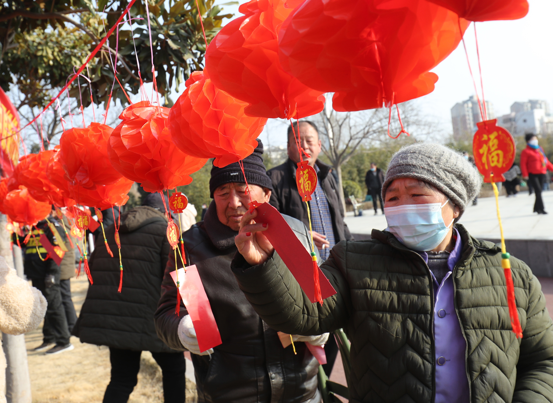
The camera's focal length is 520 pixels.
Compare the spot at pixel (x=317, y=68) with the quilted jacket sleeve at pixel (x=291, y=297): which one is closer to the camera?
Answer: The spot at pixel (x=317, y=68) is the nearer one.
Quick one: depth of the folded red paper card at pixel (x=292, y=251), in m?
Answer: 1.13 metres.
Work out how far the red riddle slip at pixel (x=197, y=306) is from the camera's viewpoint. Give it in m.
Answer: Maybe 1.57 metres.
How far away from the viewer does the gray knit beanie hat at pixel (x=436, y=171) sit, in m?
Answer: I'd say 1.55 metres.
